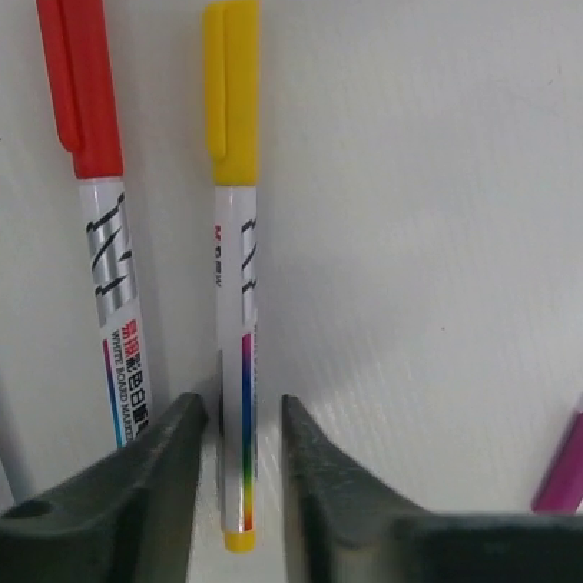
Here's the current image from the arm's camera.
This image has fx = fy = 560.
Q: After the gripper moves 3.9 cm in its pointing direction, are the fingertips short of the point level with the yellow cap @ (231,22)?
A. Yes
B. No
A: A
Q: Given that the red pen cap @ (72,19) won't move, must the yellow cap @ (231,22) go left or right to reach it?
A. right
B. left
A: B
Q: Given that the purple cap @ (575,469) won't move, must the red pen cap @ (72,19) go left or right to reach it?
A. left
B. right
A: B
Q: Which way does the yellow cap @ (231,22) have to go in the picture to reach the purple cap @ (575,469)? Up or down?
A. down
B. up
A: A
